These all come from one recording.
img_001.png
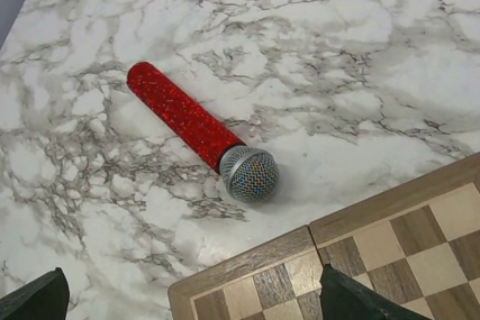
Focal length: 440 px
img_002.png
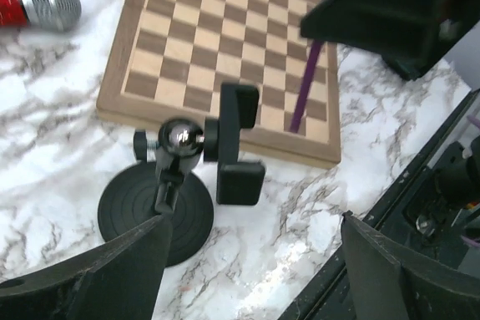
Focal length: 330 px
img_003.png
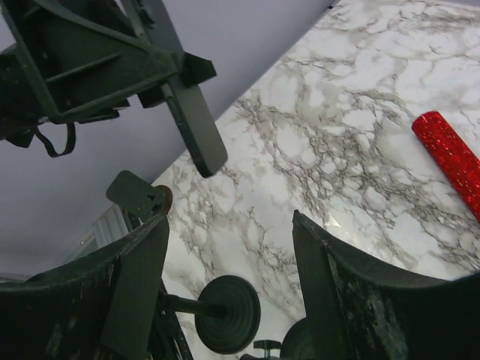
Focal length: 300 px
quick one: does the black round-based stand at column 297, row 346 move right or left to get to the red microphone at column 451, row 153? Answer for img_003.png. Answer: right
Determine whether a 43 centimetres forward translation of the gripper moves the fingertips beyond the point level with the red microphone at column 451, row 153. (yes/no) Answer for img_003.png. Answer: yes
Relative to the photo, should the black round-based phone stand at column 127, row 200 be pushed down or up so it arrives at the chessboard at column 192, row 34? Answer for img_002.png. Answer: up
